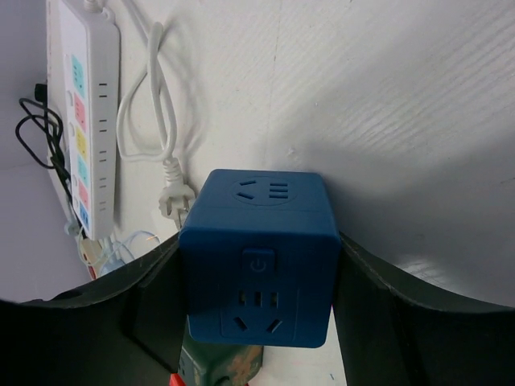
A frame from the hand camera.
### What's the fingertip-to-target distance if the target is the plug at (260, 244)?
3.6 cm

